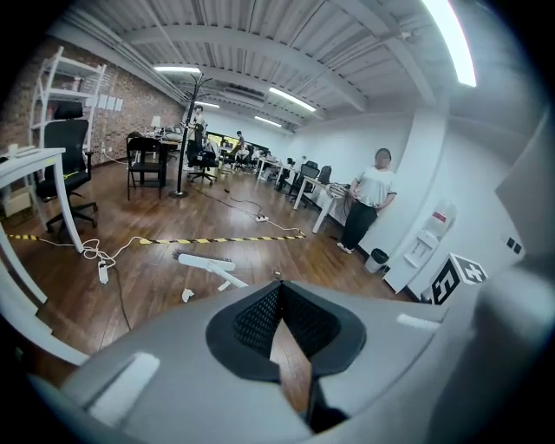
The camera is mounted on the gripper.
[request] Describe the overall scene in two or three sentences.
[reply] This is a wide-angle view of a large office-like room with a wooden floor, a brick wall on the left and white walls on the right. Desks and chairs stand around the room, and a few people are in view, including one standing on the right. Cables and striped tape run across the floor, and part of a gripper fills the foreground.
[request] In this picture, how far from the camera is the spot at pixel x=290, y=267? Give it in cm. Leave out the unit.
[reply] 121
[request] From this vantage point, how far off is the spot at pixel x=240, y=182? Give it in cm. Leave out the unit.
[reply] 335
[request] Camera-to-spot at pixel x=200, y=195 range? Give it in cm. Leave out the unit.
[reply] 194
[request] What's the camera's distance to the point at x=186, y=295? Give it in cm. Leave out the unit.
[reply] 65
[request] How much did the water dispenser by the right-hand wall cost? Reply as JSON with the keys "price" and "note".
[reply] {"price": null, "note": "The photo doesn't show what the dispenser cost, so I can't tell."}
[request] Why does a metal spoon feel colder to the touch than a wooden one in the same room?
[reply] Metal conducts heat away from your hand faster than wood does.
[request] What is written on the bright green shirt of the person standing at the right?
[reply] The shirt is white, not green.
